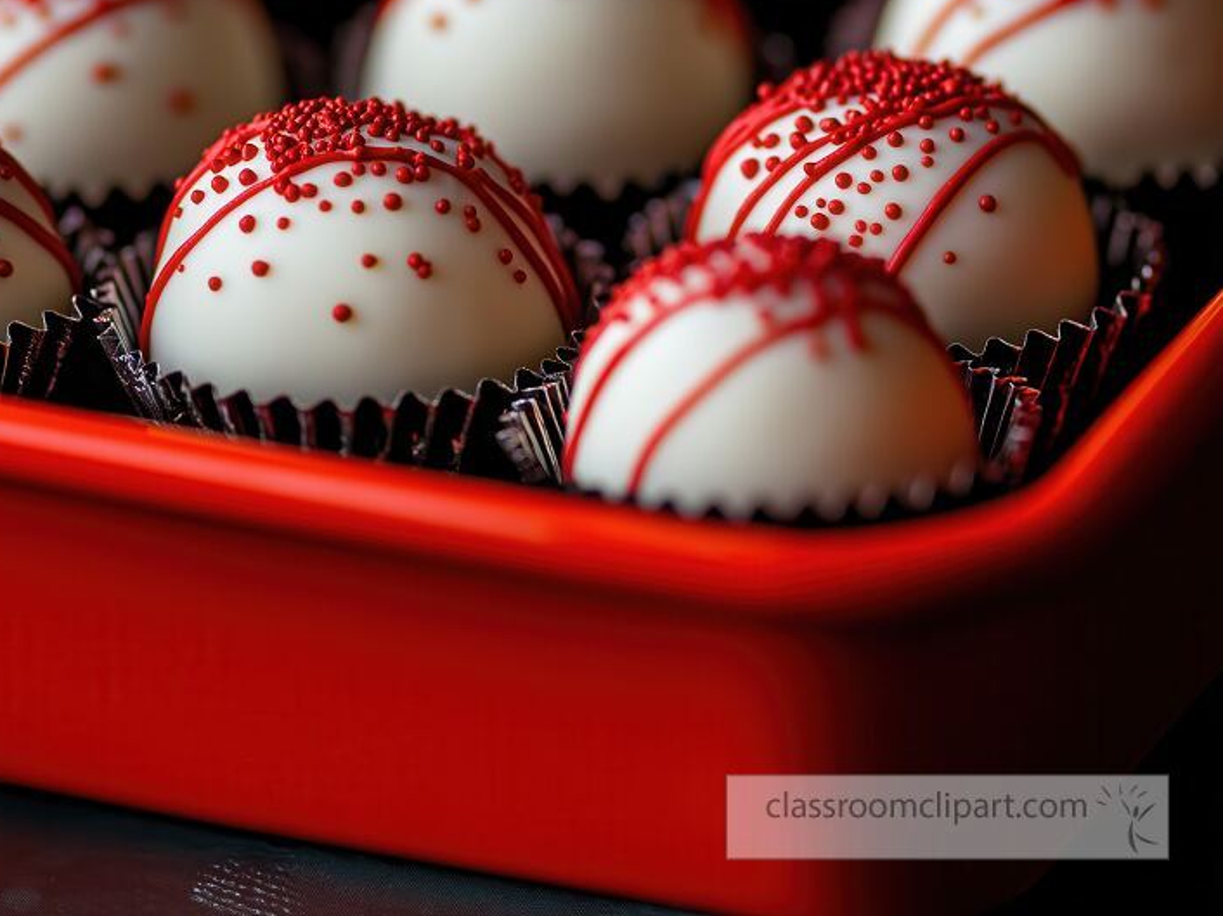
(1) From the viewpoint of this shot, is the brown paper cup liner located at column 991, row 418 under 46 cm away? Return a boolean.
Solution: True
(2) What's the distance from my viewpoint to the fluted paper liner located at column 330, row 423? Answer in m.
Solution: 0.305 m
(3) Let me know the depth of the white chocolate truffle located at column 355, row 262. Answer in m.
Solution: 0.304 m
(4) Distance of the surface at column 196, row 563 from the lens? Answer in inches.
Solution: 11.2 in
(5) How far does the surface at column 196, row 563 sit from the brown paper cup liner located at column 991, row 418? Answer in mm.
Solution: 65 mm
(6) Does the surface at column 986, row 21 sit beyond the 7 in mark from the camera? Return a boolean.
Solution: True
